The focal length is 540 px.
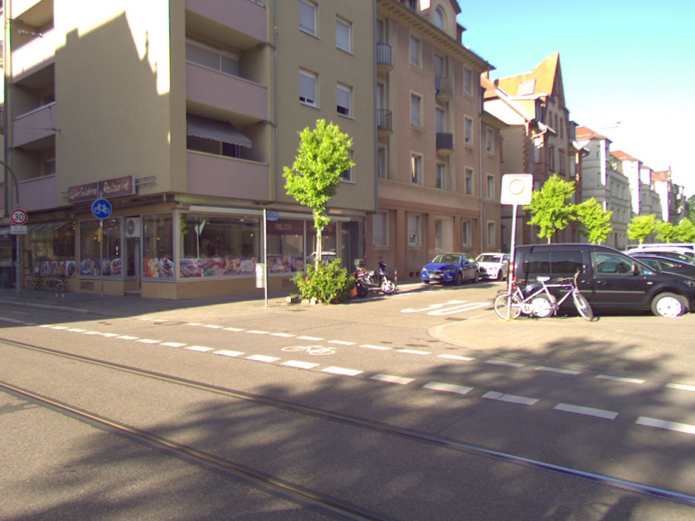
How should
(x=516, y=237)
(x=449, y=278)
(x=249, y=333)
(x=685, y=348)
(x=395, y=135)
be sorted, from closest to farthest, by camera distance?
(x=685, y=348) < (x=249, y=333) < (x=449, y=278) < (x=395, y=135) < (x=516, y=237)

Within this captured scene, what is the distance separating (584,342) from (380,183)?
18.4 m

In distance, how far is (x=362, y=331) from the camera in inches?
421

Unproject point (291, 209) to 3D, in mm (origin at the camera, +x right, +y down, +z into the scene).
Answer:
(-2201, -1918, 21103)

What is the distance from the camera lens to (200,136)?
16.8m

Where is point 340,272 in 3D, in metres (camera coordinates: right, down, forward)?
(-0.24, 0.36, 17.18)

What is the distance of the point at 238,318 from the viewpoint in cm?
1290

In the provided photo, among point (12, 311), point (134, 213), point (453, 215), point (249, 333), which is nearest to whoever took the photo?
point (249, 333)

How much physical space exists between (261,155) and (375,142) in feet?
23.3

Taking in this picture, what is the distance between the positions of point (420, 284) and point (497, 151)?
18.7 meters

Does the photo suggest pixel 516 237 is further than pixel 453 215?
Yes

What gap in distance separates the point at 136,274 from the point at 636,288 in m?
15.3

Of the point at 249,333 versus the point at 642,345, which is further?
the point at 249,333

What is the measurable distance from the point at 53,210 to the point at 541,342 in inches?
760

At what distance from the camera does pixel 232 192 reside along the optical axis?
707 inches

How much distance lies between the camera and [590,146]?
207 feet

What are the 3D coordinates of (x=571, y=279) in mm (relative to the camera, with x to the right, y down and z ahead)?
(4864, 384, 12493)

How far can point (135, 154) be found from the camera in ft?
54.9

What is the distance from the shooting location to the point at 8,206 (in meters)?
22.4

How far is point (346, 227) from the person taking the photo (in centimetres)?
2567

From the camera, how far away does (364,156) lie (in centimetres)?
2443

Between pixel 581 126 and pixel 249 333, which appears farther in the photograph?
pixel 581 126

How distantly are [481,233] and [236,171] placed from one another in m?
22.8
